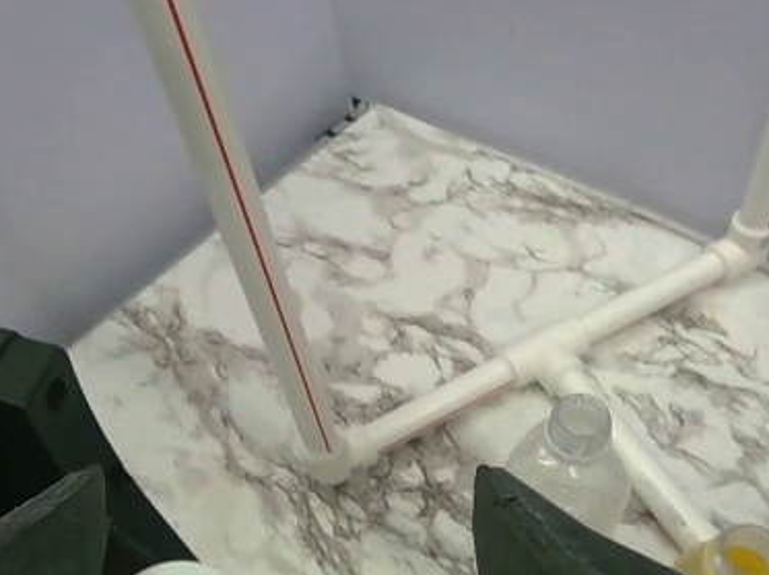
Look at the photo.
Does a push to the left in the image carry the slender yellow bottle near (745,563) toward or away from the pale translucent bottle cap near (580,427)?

Toward.

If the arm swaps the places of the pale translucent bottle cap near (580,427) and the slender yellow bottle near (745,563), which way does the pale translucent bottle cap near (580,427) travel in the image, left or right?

Right.

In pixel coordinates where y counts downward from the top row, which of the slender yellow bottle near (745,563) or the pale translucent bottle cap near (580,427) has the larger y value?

The slender yellow bottle.

